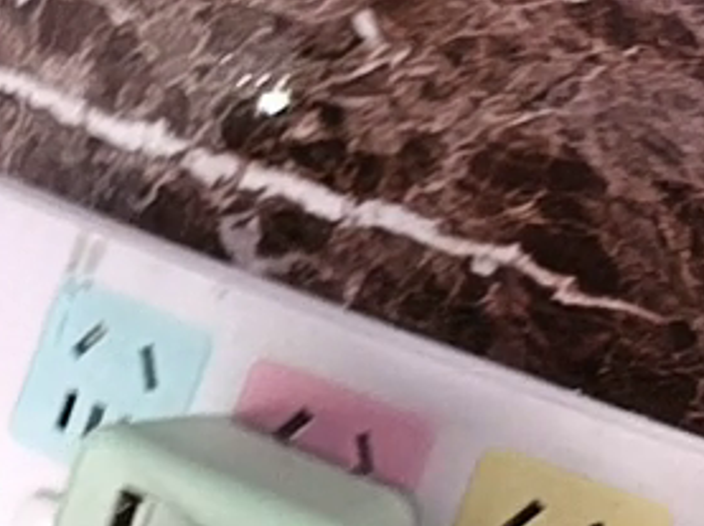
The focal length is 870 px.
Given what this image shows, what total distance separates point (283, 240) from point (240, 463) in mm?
76

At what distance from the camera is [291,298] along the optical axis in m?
0.150

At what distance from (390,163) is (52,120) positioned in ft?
0.276

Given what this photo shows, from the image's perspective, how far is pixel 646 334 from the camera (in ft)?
0.542

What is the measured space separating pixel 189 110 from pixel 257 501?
0.113 m

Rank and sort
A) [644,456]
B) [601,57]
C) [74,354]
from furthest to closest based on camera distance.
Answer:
[601,57], [74,354], [644,456]

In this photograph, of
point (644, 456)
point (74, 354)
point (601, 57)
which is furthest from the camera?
point (601, 57)

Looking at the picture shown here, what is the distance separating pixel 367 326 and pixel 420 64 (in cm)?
6.6

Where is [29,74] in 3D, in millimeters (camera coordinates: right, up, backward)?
(-81, 47, -205)

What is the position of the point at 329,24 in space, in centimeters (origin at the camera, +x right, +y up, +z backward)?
(-0.5, 5.3, -19.0)

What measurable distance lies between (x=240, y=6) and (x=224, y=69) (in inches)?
0.63

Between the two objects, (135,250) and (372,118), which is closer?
(135,250)

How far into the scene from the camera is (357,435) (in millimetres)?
143

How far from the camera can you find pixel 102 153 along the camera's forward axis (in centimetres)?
19.6

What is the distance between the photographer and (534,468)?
13.6 cm

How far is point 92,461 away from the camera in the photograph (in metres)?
0.108

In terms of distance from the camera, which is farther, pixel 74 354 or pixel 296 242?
pixel 296 242

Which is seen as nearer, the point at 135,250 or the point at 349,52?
the point at 135,250

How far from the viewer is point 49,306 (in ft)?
0.519

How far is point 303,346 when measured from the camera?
0.483 feet

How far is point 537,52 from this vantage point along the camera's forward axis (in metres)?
0.179

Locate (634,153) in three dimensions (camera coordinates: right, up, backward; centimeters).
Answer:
(5.8, 2.2, -17.1)

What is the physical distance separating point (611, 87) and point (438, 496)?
0.301ft
